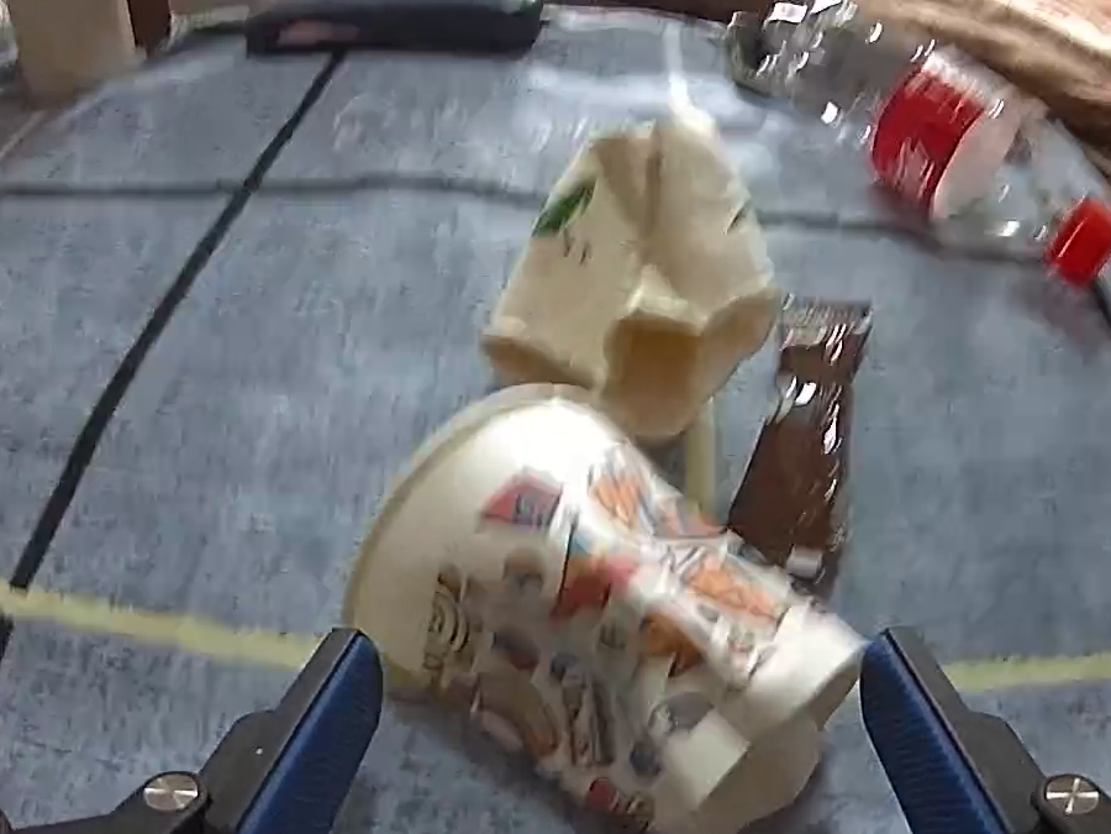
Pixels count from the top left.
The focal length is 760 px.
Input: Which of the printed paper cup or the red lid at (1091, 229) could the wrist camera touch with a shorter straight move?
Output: the printed paper cup
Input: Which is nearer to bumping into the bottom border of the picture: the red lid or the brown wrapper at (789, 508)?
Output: the brown wrapper
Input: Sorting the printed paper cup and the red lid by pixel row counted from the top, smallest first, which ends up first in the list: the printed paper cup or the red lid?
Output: the red lid
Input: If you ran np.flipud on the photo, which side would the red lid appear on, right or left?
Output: right
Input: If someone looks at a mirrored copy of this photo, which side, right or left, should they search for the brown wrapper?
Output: left
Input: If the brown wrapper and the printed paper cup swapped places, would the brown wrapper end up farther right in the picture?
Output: no
